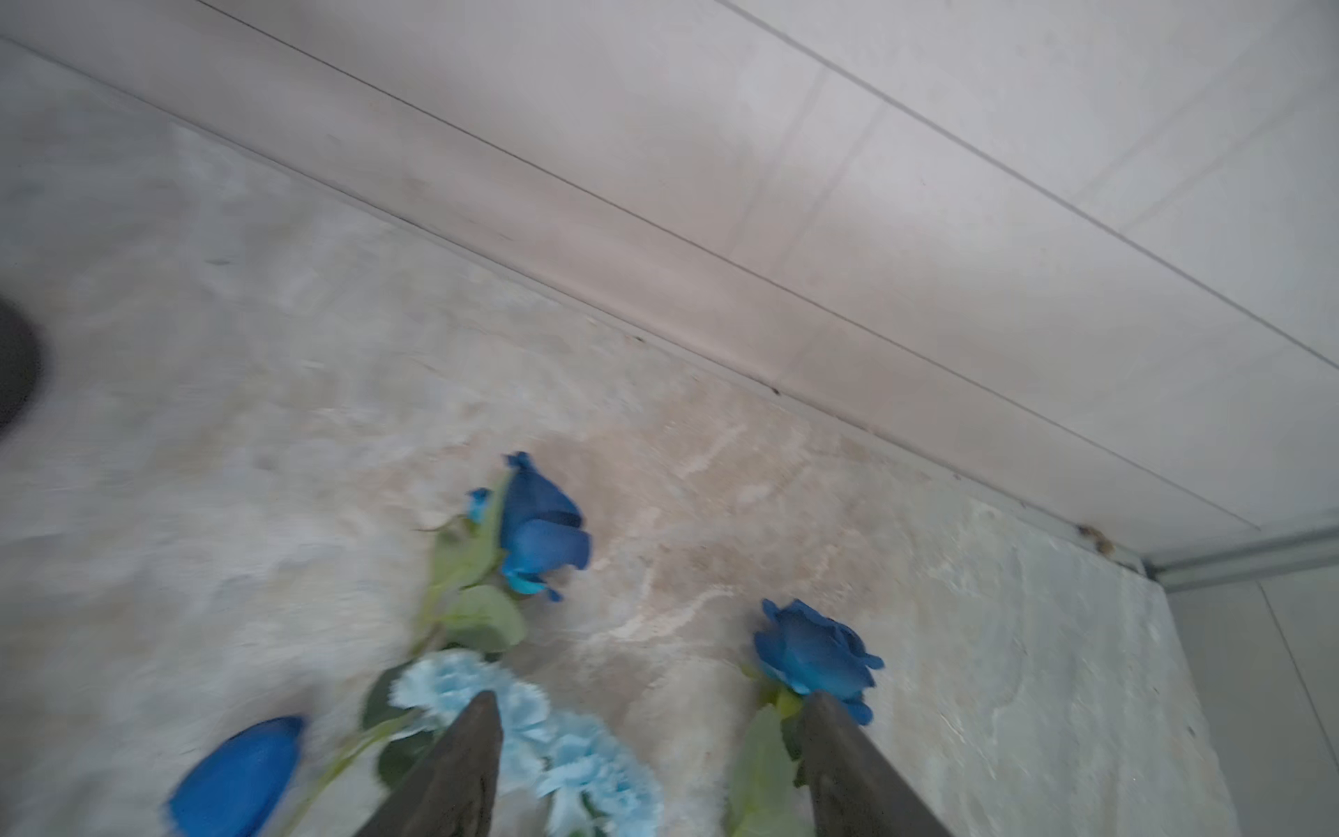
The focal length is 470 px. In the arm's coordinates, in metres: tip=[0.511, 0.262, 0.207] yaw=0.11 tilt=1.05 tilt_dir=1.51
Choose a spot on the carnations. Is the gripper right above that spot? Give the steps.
Carnations: pixel (521, 716)
Going straight down, the gripper lands at: (558, 729)
Gap right in the image: about -0.019 m
Gap up in the image: about 0.004 m
Image right, in the arm's axes = (cos(yaw), sin(yaw)) = (cos(0.11), sin(0.11)) = (0.994, 0.110)
Image up, in the arm's axes = (-sin(yaw), cos(yaw)) = (-0.110, 0.994)
Move = gap right * image right + gap up * image up = -0.019 * (0.994, 0.110) + 0.004 * (-0.110, 0.994) = (-0.019, 0.002) m
Target = tip + move = (0.511, 0.262) + (-0.019, 0.002) = (0.492, 0.264) m
Length of the move = sqrt((-0.019)^2 + 0.002^2) = 0.019 m
Lined up (within 0.02 m)? 0.019 < 0.02, so yes
